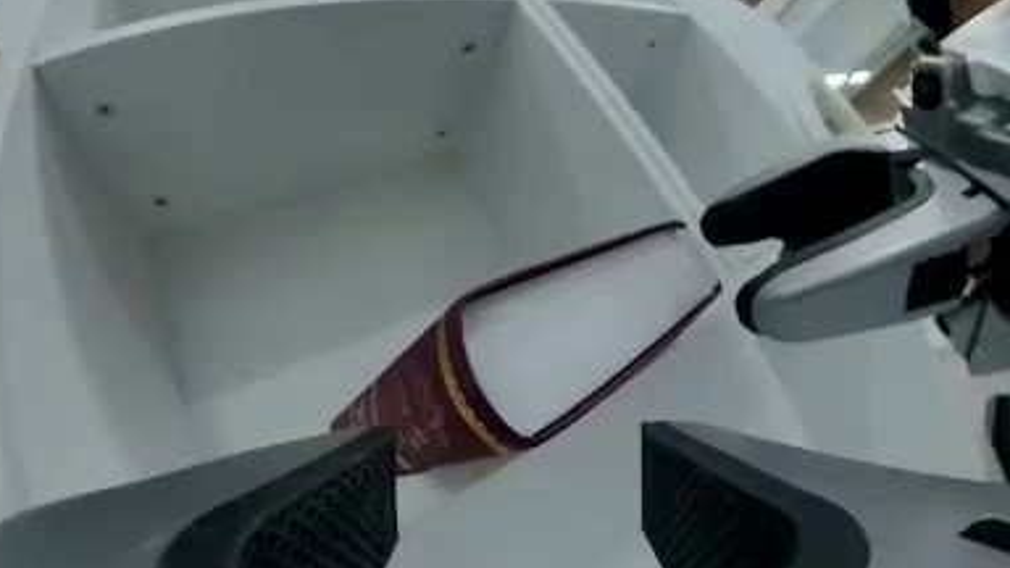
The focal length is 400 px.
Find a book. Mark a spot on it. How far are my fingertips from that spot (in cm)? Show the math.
Where the fingertips would meet: pixel (544, 416), depth ≈ 11.0 cm
Book: pixel (527, 351), depth ≈ 11.4 cm
Forward = object depth - fingertip depth = 11.4 - 11.0 = 0.4 cm
Right of the fingertips ≈ -0.5 cm
Down from the fingertips ≈ -1.9 cm
Total distance = sqrt(forward^2 + right^2 + down^2) = sqrt(0.4^2 + (-0.5)^2 + (-1.9)^2) = 2.0 cm
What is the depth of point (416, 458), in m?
0.144
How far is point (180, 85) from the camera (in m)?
0.235
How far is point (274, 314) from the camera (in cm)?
35.8
